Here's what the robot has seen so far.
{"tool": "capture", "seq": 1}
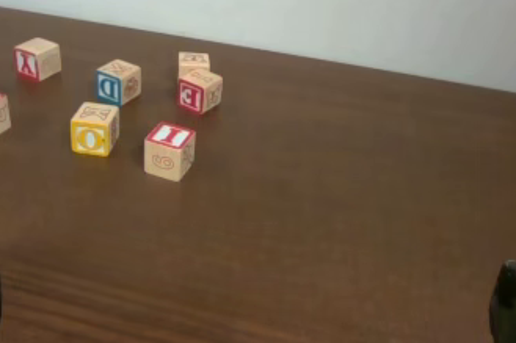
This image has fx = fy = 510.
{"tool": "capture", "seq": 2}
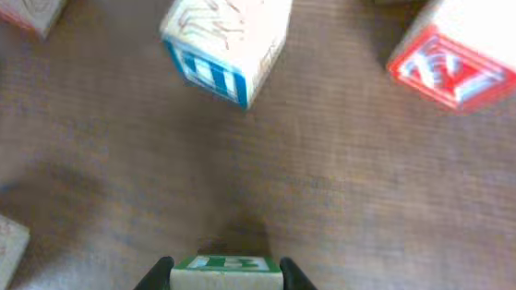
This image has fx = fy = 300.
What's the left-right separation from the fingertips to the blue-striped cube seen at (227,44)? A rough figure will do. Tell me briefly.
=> Should be 1 millimetre right.
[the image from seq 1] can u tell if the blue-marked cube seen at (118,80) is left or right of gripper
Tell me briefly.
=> For the blue-marked cube seen at (118,80), it's left.
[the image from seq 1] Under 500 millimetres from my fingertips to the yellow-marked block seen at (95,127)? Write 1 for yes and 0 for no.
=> 1
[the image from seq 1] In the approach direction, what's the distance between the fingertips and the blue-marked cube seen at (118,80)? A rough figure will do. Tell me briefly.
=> Something like 357 millimetres.
